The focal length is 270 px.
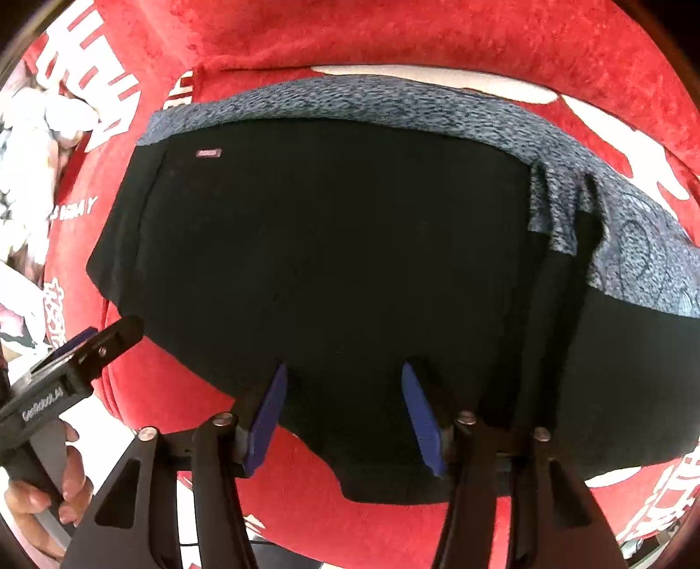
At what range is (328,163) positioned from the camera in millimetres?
115

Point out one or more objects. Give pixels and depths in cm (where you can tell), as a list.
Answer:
- mottled blue-grey band (394, 105)
- pants (333, 272): 11.7 cm
- small pale label (208, 153): 13.5 cm

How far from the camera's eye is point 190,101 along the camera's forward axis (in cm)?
19.9

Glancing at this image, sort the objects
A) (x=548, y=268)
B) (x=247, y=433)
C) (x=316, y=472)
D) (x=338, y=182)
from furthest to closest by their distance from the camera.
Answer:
(x=316, y=472) → (x=338, y=182) → (x=548, y=268) → (x=247, y=433)

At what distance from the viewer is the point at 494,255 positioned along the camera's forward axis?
0.322 ft

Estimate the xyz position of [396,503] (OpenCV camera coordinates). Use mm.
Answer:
(26, 100, 101)

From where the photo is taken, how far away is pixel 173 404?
0.18 m

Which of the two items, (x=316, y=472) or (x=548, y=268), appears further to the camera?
(x=316, y=472)

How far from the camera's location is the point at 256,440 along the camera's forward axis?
2.75 inches

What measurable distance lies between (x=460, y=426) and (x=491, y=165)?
0.10m

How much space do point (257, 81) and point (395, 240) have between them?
0.21 metres

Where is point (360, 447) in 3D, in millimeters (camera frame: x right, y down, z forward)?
(8, 69, 111)

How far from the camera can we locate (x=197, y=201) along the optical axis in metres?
0.14

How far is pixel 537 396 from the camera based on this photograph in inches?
3.42

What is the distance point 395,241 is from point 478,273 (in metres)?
0.04

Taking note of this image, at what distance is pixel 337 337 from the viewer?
0.12 metres

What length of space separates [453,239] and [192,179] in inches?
6.07

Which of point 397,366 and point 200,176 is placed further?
point 200,176
